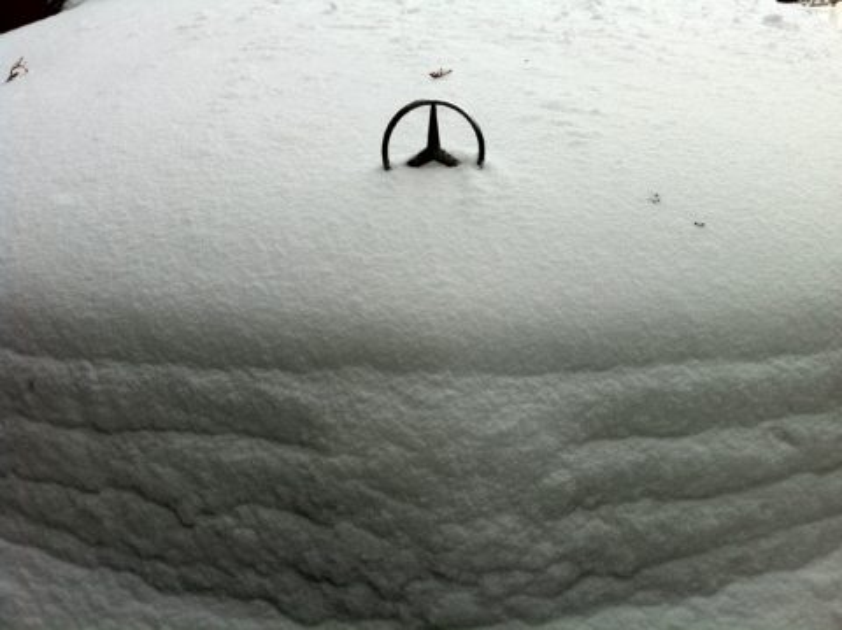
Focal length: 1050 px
Prompt: distance camera the hood ornament seen at (430, 137)
I need it in cm. No need to be exact. Digits only.
Response: 78

